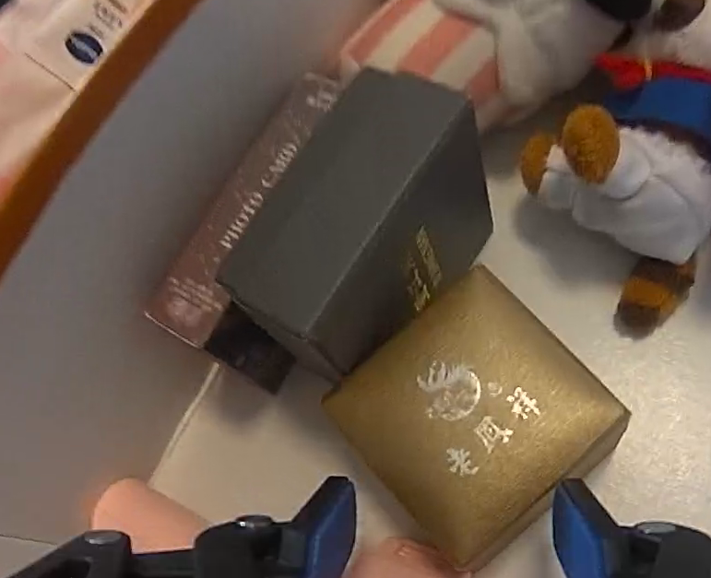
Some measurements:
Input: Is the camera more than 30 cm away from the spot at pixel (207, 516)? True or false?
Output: false
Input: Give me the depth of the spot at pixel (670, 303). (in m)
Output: 0.201 m, roughly.
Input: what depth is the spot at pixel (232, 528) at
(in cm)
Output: Roughly 9.7 cm from the viewpoint.
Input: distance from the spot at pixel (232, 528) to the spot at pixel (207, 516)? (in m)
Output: Best guess: 0.134 m.
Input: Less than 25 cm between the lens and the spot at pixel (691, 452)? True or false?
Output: true
